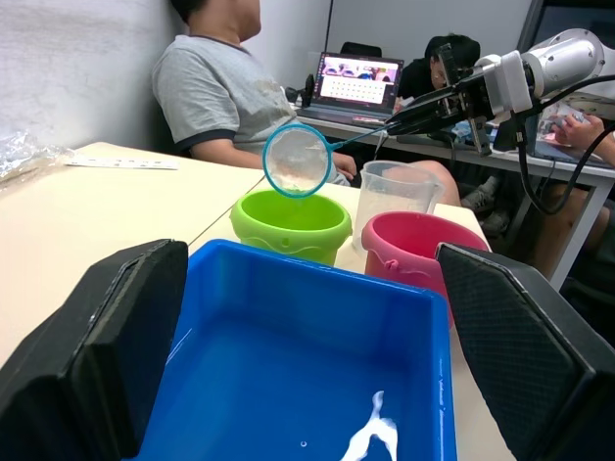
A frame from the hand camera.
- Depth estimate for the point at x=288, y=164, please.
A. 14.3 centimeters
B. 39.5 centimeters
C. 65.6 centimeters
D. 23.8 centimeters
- B
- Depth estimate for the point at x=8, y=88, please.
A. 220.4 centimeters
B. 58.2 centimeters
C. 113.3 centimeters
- B
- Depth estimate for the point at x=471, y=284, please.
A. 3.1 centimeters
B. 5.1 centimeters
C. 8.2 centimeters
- C
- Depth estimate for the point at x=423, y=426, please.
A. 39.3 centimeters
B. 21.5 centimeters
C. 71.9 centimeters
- B
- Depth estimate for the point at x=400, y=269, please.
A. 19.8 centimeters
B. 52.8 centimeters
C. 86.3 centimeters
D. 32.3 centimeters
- D
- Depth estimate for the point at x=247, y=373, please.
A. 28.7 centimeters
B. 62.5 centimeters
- A
